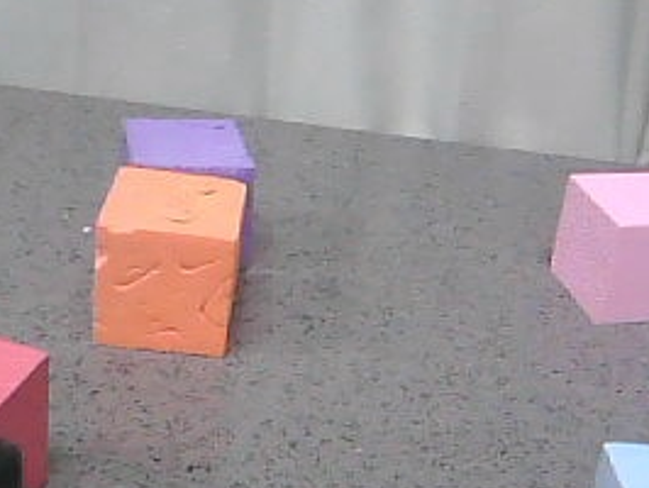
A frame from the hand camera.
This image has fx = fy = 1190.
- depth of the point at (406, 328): 595mm
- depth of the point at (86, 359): 543mm
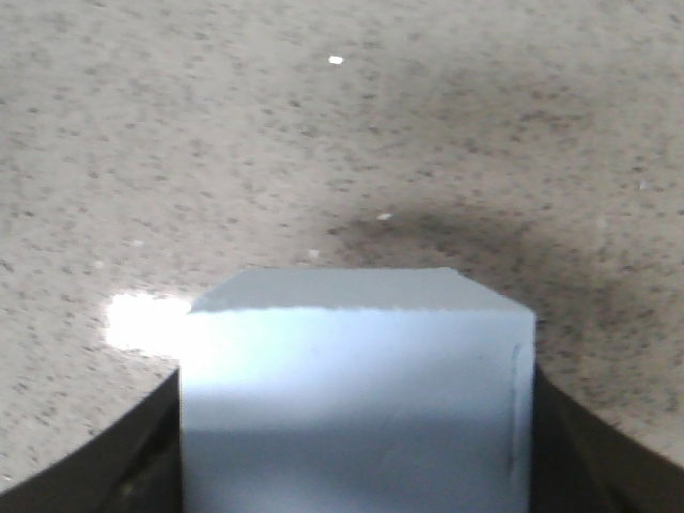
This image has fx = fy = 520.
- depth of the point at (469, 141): 201mm
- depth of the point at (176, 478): 86mm
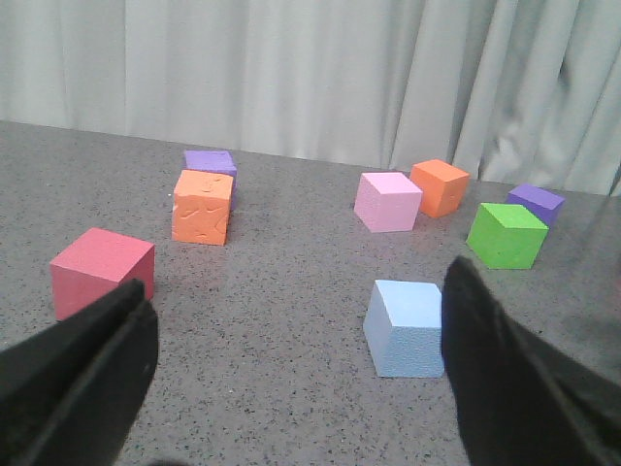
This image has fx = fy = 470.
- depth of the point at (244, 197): 659mm
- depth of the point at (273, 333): 438mm
